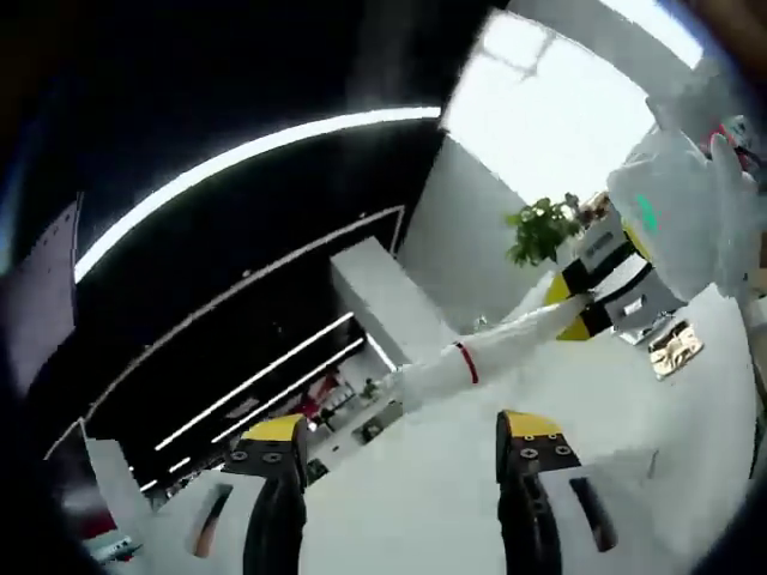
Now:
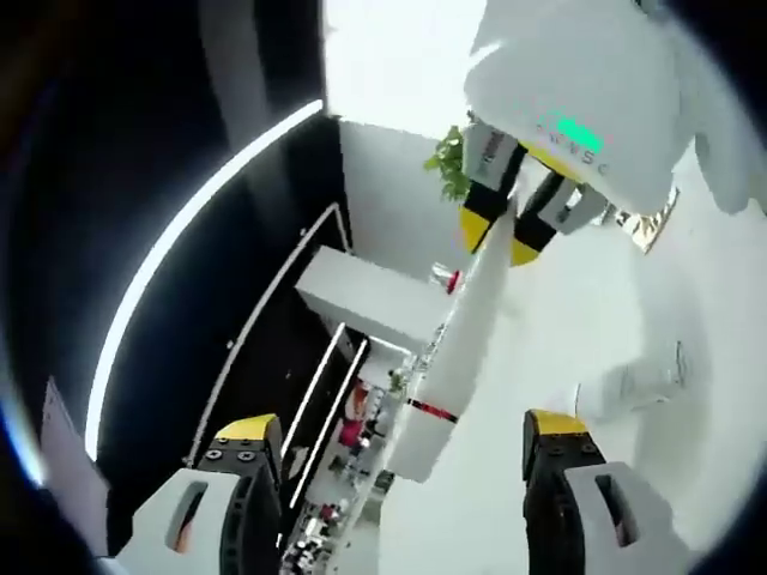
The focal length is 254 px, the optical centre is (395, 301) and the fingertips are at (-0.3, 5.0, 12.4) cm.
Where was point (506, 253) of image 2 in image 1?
[564, 324]
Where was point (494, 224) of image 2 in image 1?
[572, 297]
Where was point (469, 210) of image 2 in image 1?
[562, 277]
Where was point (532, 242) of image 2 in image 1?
[590, 326]
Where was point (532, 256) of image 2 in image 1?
[583, 338]
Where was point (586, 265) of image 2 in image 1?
[608, 371]
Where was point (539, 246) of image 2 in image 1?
[593, 331]
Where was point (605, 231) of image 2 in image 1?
[635, 352]
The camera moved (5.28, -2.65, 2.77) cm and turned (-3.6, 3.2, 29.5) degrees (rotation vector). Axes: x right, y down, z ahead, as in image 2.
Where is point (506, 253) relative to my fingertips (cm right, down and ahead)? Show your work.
Same point in image 1: (564, 324)
Lens distortion: too large to triangulate
Estimated depth ≈ 13.3 cm
Right of the camera ≈ 6.3 cm
Down from the camera ≈ -2.7 cm
Offset = (right, down, depth) - fingertips = (6.3, -2.7, 13.3) - (-0.3, 5.0, 12.4) = (6.6, -7.7, 0.9) cm
Between the fingers? no
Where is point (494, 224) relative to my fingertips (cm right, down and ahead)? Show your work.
Same point in image 1: (572, 297)
Lens distortion: too large to triangulate
Estimated depth ≈ 14.3 cm
Right of the camera ≈ 6.1 cm
Down from the camera ≈ -4.7 cm
Offset = (right, down, depth) - fingertips = (6.1, -4.7, 14.3) - (-0.3, 5.0, 12.4) = (6.4, -9.7, 1.9) cm
Between the fingers? no
